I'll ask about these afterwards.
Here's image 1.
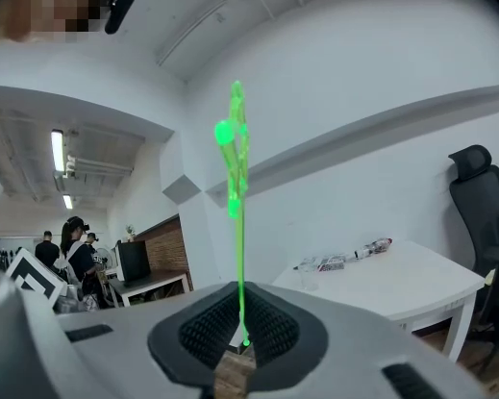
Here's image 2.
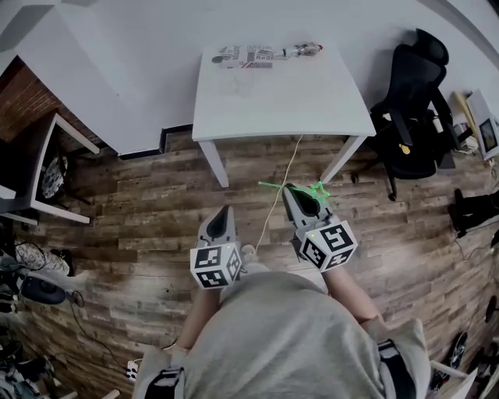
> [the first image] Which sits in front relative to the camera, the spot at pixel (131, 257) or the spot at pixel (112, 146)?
the spot at pixel (131, 257)
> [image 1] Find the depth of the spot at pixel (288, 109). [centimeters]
89.4 centimeters
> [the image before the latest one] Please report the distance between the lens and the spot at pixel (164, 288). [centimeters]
147.4 centimeters
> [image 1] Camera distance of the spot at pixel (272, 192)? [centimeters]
108.4 centimeters
